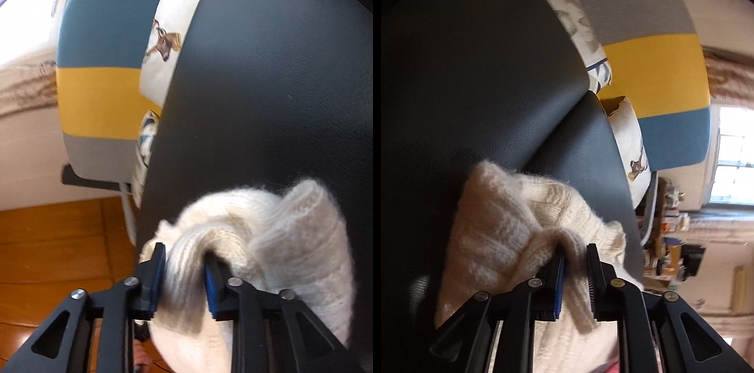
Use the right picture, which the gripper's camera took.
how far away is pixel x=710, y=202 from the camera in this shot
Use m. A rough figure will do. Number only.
1.42

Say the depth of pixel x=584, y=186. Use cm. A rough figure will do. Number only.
25

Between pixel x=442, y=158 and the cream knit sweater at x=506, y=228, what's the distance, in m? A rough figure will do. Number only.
0.07

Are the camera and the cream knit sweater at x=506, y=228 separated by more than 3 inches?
yes

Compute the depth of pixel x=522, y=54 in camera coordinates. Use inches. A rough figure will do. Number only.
6

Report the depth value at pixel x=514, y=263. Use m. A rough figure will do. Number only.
0.10

